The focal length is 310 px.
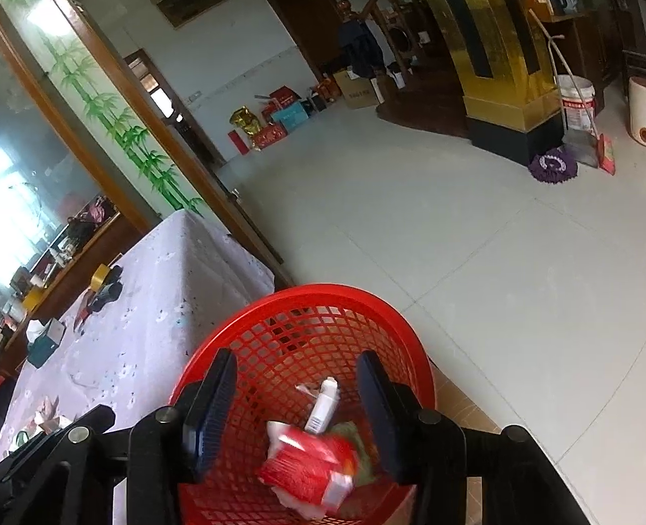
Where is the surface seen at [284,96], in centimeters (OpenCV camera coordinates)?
(-47.8, -227.9, 376.1)

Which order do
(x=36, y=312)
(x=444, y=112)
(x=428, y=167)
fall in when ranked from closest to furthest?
(x=36, y=312), (x=428, y=167), (x=444, y=112)

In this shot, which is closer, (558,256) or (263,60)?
(558,256)

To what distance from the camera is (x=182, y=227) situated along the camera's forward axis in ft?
2.090

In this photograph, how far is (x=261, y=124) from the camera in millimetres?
3971

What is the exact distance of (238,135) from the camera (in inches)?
156.31

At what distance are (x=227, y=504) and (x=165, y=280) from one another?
38.7 cm

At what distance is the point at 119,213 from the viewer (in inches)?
34.29

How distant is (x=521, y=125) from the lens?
125.8 centimetres

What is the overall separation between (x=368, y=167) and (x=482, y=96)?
983 millimetres

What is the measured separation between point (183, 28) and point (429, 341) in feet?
15.099

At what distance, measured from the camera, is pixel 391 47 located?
7.810 ft

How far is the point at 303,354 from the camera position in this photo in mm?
276

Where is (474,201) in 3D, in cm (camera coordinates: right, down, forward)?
(77.1, -31.3, 141.1)

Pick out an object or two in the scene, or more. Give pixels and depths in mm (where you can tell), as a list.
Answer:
- basket (251, 340): 265 mm
- white tube (323, 408): 260 mm
- red wrapper (306, 470)
- cardboard box (461, 400): 284 mm

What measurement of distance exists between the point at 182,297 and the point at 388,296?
994 millimetres

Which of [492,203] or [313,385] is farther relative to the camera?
[492,203]

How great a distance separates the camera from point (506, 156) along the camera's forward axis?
4.927 ft
